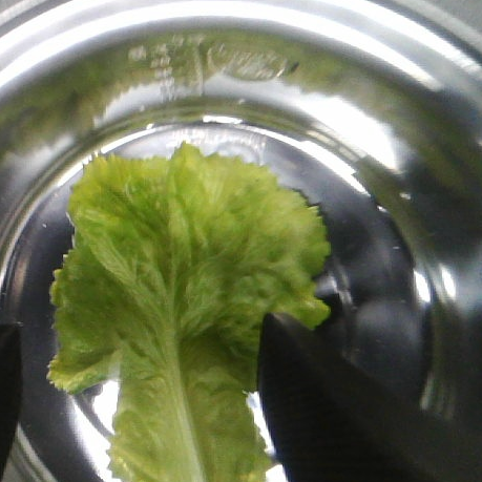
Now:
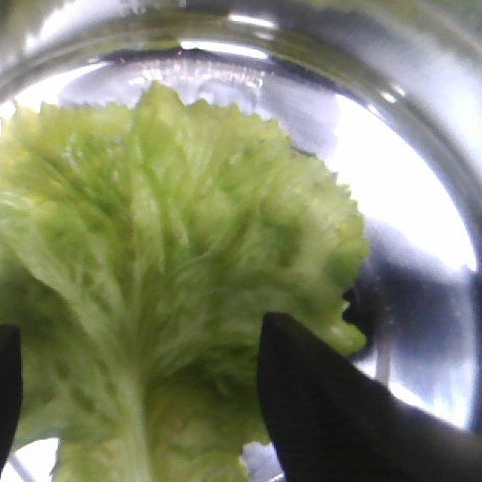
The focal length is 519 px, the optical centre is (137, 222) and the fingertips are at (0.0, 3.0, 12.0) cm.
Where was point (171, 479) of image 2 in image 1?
[198, 407]
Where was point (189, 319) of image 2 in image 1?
[208, 294]
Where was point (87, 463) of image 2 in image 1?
[140, 396]
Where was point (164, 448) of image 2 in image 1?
[193, 385]
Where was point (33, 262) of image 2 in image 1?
[104, 256]
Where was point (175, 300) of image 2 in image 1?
[198, 282]
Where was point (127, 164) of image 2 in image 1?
[165, 195]
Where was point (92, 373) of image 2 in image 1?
[143, 332]
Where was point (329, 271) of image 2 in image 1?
[302, 263]
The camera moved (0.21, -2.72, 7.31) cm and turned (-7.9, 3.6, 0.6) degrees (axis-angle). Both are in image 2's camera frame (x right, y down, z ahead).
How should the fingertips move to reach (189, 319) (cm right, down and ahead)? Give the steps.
Match in image 1: (208, 294)
Lens distortion: small
Corrected for the turn = (208, 294) rotated by (7.9, -3.6, -0.6) degrees = (175, 221)
Disparity in y = 221 - 319 = -98 px
Pixels from centre = 221 - 222 = -1 px
Depth = (focal length × move down - pixels from centre × move ahead) / disparity = (519 × (-2.72) - (-1) × 7.31) / (-98) = (-1411.68 - (-7.31)) / (-98) = -1404.37 / (-98) = 14.3 cm
Right of the camera = (x - centre x) × depth / focal length = (189 - 137) × 14.3 / 519 = 1.4 cm
Down from the camera = (y - centre y) × depth / focal length = (319 - 222) × 14.3 / 519 = 2.7 cm
From the fingertips = (right, down, depth) - fingertips = (1.4, 2.7, 14.3) - (0.0, 3.0, 12.0) = (1.4, -0.3, 2.3) cm
Between the fingers? no
